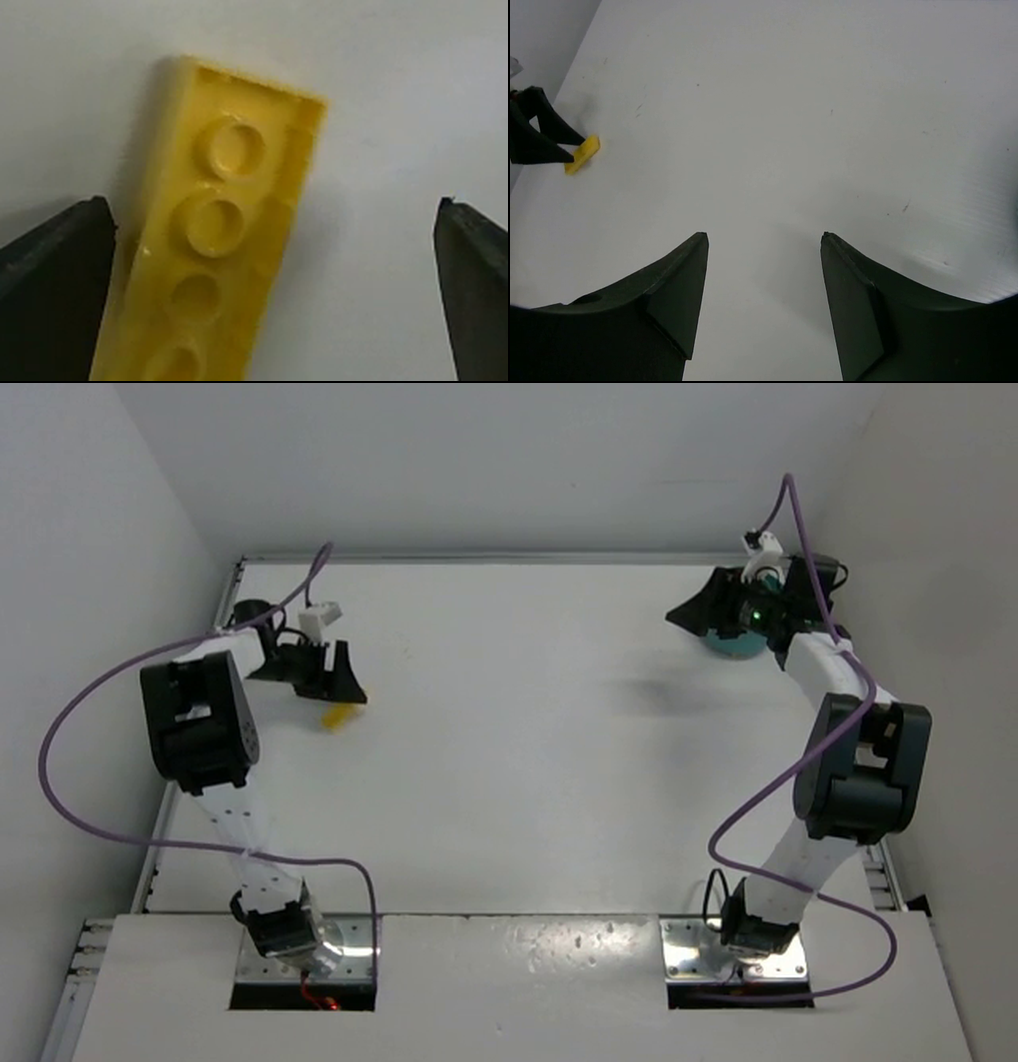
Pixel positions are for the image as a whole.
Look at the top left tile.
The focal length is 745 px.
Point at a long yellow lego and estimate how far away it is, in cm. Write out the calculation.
Pixel: (192, 317)
Endpoints: (114, 281), (259, 324)
Size in pixels = sqrt((259 - 114)^2 + (324 - 281)^2) = 151 px
Physical size ≈ 3.2 cm
Distance = focal length * physical size / size in pixels = 745 * 3.2 / 151 = 15.8 cm
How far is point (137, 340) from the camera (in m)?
0.15
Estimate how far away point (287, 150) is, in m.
0.16
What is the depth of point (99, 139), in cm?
15.0
